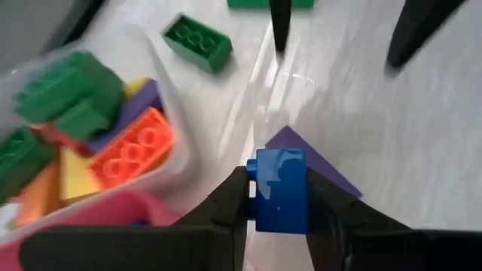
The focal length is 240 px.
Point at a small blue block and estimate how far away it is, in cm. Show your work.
Position in the image: (276, 169)
Opposite edges: (275, 149), (278, 232)
Size in pixels = sqrt((278 - 275)**2 + (232 - 149)**2) = 83 px
Physical size ~ 3.1 cm
Depth = focal length * physical size / size in pixels = 240 * 3.1 / 83 = 9.0 cm
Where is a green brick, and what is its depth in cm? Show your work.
Position in the image: (193, 40)
Opposite edges: (169, 25), (227, 60)
Size in pixels = sqrt((227 - 169)**2 + (60 - 25)**2) = 68 px
Physical size ~ 6.8 cm
Depth = focal length * physical size / size in pixels = 240 * 6.8 / 68 = 24.0 cm
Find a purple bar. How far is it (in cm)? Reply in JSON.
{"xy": [287, 139], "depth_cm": 19.4}
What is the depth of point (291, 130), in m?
0.197
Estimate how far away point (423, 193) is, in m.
0.177
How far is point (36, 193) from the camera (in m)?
0.187
